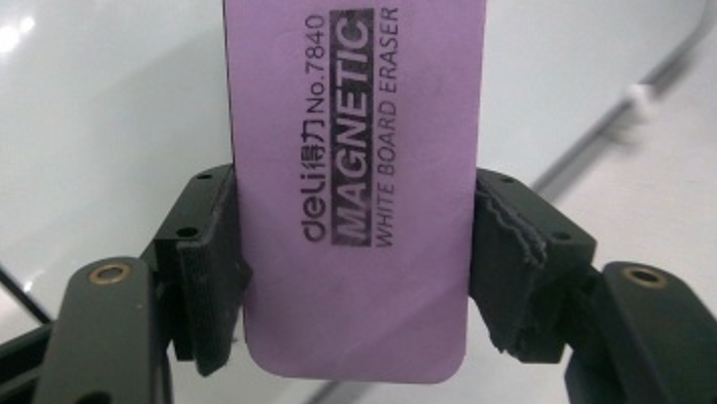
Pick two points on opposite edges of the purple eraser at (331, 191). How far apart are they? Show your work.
Real size ~ 5.3 cm
Endpoints: (240, 191), (472, 191)
Apparent size = 472 - 240 = 232 px
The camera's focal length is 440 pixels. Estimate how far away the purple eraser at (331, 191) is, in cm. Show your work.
Distance = focal length * real size / apparent size = 440 * 5.3 / 232 = 10.1 cm
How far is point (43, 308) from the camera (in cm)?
12.3
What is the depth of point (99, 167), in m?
0.126
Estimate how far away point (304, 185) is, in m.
0.100
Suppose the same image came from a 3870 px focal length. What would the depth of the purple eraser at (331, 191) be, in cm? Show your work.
Distance = focal length * real size / apparent size = 3870 * 5.3 / 232 = 88.4 cm
